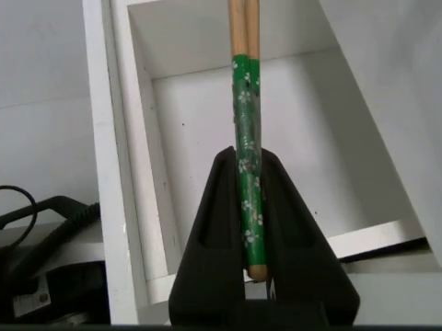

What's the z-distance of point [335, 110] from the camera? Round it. 44 centimeters.
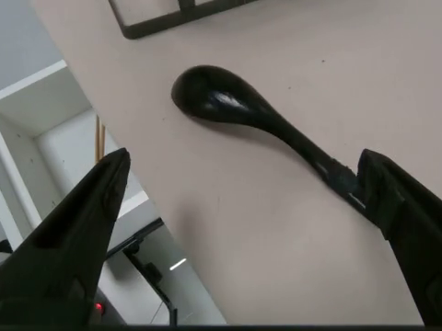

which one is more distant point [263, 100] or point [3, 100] Point [3, 100].
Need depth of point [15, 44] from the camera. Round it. 119 centimeters.
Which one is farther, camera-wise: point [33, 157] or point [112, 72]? Point [33, 157].
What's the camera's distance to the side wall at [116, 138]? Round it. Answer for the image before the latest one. 25 centimeters.
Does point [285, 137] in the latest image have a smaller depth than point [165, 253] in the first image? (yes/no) Yes.
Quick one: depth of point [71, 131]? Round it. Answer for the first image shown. 84 centimeters.
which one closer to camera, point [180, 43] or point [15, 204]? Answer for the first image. Point [180, 43].
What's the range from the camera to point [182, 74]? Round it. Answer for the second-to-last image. 46 centimeters.
